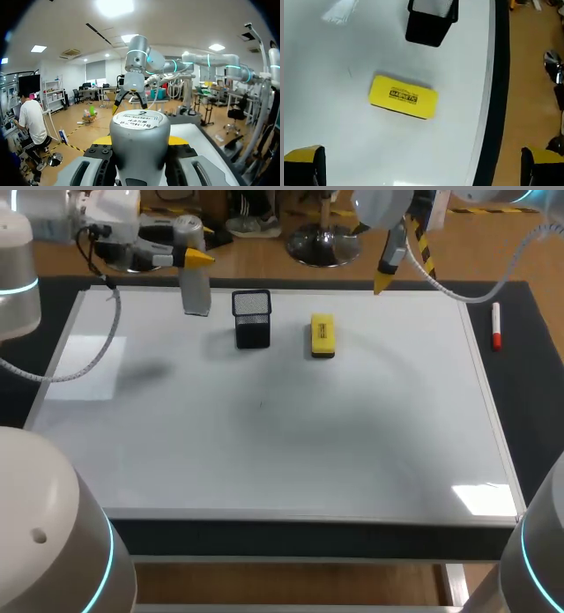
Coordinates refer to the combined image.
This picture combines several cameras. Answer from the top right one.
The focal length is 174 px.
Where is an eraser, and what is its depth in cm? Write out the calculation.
Pixel: (402, 96)
Endpoints: (370, 88), (435, 107)
Size in the image = sqrt((435 - 370)^2 + (107 - 88)^2) = 68 px
Physical size ≈ 11.0 cm
Distance from the camera = focal length * physical size / size in the image = 174 * 11.0 / 68 = 28.1 cm
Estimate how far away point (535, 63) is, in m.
1.396
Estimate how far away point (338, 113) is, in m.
0.275
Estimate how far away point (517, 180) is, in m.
1.032
